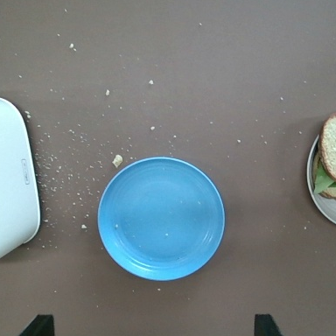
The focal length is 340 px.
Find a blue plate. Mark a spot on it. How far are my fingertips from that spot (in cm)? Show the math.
Where the fingertips would meet: pixel (155, 321), depth ≈ 16.4 cm
Blue plate: pixel (160, 218), depth ≈ 54.7 cm
Forward = object depth - fingertip depth = 54.7 - 16.4 = 38.3 cm
Right of the fingertips ≈ -1.6 cm
Down from the fingertips ≈ -2.2 cm
Straight-line distance = sqrt(forward^2 + right^2 + down^2) = sqrt(38.3^2 + (-1.6)^2 + (-2.2)^2) = 38.4 cm
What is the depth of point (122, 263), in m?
0.541
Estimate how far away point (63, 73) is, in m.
0.514
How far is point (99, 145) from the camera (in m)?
0.532
